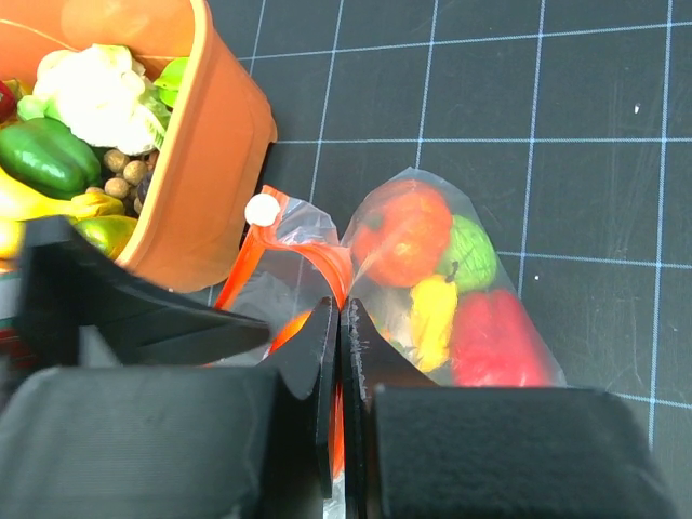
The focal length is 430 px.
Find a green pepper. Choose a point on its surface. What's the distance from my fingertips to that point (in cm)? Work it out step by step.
Where the fingertips would meet: at (339, 310), depth ≈ 14.9 cm
Green pepper: at (41, 154), depth ≈ 40.5 cm
Forward = object depth − fingertip depth = 40.5 − 14.9 = 25.6 cm
Right of the fingertips ≈ -29.3 cm
Down from the fingertips ≈ -11.9 cm
Straight-line distance = √(forward² + right² + down²) = √(25.6² + (-29.3)² + (-11.9)²) = 40.7 cm
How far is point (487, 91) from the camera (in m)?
0.413
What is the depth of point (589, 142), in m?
0.376
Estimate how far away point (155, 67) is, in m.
0.479
